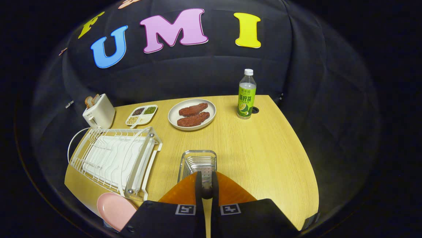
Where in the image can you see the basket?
(197,160)

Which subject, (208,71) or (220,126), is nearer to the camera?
(220,126)

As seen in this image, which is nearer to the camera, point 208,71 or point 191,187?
point 191,187

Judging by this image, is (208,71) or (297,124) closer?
(208,71)

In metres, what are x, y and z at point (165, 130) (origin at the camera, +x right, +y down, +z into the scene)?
(-0.174, 0.047, 0.431)

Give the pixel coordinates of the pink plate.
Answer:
(115,210)

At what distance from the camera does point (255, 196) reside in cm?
22.3

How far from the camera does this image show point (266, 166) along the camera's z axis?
0.953 feet

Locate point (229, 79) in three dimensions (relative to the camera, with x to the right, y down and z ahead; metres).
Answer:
(0.109, -0.265, 0.664)

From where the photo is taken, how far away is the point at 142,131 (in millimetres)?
312

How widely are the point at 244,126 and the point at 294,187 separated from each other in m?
0.296

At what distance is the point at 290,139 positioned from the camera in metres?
0.349

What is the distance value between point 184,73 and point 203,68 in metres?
0.108

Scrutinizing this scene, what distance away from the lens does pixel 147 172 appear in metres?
0.275

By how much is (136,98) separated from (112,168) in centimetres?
55.9

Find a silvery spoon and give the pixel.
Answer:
(207, 189)

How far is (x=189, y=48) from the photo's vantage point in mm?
518

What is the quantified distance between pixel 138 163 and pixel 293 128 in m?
0.958

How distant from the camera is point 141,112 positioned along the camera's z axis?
0.526m

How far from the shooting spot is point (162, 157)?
0.329 metres
